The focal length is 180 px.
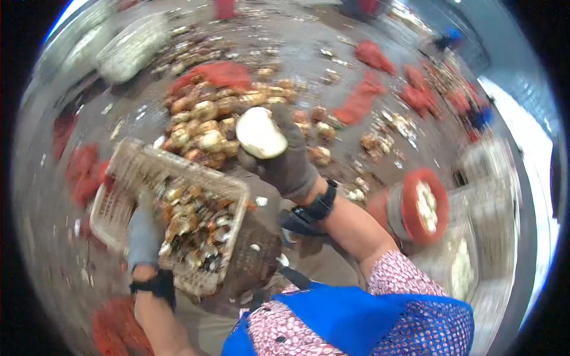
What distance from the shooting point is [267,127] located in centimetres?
22.1

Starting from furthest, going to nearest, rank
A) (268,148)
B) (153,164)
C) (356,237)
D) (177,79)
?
(177,79) → (153,164) → (356,237) → (268,148)

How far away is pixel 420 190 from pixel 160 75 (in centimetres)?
157.9

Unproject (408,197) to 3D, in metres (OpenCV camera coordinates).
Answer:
(0.459, 0.076, 0.576)

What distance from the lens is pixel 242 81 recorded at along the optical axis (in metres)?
0.836

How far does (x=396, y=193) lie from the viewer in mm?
694

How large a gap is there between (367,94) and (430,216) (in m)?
0.970

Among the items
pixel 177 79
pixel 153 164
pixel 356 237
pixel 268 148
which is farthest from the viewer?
pixel 177 79

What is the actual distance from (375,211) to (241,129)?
2.418 ft

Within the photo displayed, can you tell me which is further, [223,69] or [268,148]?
[223,69]

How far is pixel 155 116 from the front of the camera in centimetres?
79.1

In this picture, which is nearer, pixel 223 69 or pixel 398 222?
pixel 398 222

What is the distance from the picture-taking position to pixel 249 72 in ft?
3.121

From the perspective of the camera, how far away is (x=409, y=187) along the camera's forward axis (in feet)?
1.936

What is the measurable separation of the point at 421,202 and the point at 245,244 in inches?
30.09

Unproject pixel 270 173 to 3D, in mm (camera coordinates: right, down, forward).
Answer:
(-25, -6, 272)

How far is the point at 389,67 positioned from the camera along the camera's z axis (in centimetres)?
129.1

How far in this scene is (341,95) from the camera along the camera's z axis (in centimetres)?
108.6

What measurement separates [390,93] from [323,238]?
1.462 m

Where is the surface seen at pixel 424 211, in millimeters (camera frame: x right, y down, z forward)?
(580, 142, 603)

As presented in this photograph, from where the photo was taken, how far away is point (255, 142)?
0.733 feet

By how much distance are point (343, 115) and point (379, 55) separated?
3.161ft

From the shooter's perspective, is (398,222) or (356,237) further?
(398,222)
